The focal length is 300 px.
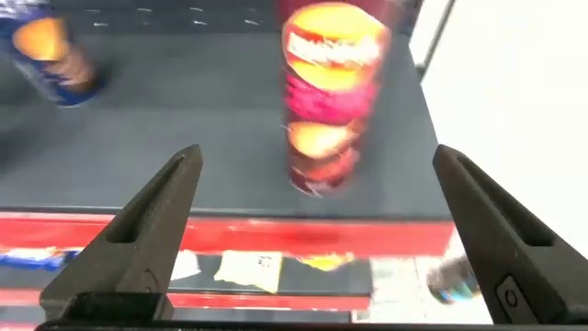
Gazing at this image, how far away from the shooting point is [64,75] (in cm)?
34.0

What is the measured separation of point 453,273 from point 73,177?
0.528m

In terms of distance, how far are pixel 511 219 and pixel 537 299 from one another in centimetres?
2.3

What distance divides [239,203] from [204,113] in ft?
0.441

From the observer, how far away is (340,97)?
0.180m

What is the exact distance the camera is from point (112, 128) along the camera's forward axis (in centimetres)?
35.0

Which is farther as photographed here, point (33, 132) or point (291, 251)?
point (33, 132)

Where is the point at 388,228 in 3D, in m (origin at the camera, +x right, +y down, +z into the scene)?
(0.085, 0.057, 0.275)

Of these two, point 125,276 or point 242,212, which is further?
point 242,212

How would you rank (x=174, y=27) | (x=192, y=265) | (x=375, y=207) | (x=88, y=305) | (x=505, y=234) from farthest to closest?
(x=192, y=265) > (x=174, y=27) > (x=375, y=207) > (x=505, y=234) > (x=88, y=305)

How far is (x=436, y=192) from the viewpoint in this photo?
0.933 ft

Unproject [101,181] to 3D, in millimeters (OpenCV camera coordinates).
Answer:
(-194, 16, 306)

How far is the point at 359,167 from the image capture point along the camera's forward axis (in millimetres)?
303

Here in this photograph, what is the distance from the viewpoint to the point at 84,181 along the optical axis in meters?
0.306

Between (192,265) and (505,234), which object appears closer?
(505,234)

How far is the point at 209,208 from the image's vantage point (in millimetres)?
282

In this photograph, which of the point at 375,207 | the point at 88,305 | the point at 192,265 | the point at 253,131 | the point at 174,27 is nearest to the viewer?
the point at 88,305

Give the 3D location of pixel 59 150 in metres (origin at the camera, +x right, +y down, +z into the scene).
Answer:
(-0.258, -0.017, 0.333)

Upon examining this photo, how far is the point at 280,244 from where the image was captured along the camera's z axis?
28.7 cm

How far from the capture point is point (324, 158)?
0.761ft

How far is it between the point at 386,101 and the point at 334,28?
23.1cm

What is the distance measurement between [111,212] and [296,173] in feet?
0.584

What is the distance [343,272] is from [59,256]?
0.627 meters
